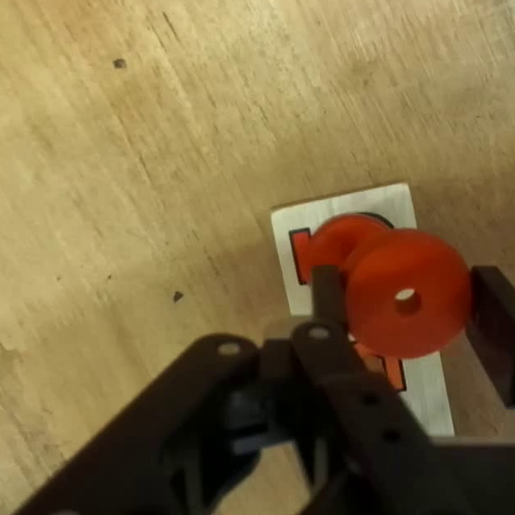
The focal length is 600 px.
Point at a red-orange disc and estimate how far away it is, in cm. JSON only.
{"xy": [403, 269], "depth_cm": 16.0}
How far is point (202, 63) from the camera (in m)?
0.23
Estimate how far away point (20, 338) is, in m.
0.24
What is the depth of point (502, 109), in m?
0.23
